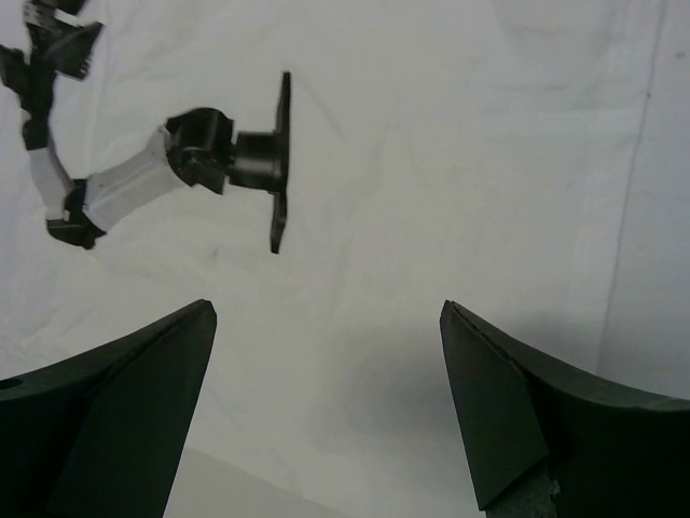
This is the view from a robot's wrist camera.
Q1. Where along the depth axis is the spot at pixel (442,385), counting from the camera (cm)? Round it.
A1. about 25 cm

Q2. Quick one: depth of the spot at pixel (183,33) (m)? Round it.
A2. about 0.31 m

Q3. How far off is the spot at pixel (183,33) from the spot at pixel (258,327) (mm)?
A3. about 221 mm

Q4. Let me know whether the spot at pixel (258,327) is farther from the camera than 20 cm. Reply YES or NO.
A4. YES

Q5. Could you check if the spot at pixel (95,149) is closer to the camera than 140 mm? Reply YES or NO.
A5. NO

